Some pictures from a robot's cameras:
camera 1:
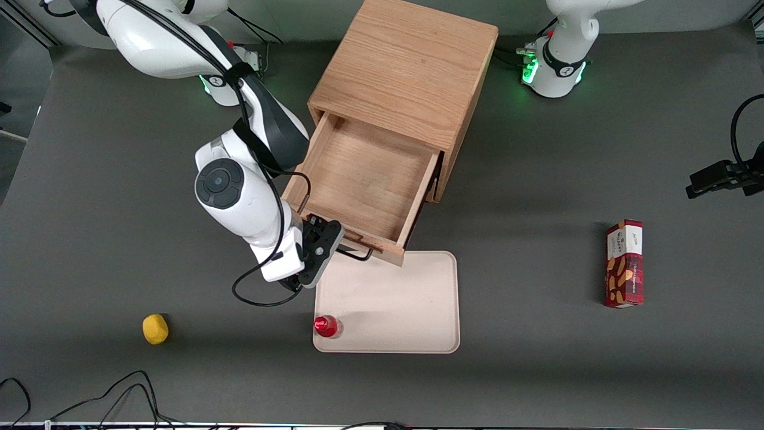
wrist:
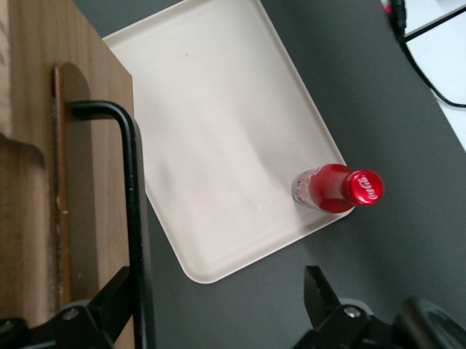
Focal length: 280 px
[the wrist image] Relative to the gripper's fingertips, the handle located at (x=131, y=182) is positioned 4.2cm to the left, 5.1cm up and 1.1cm back.
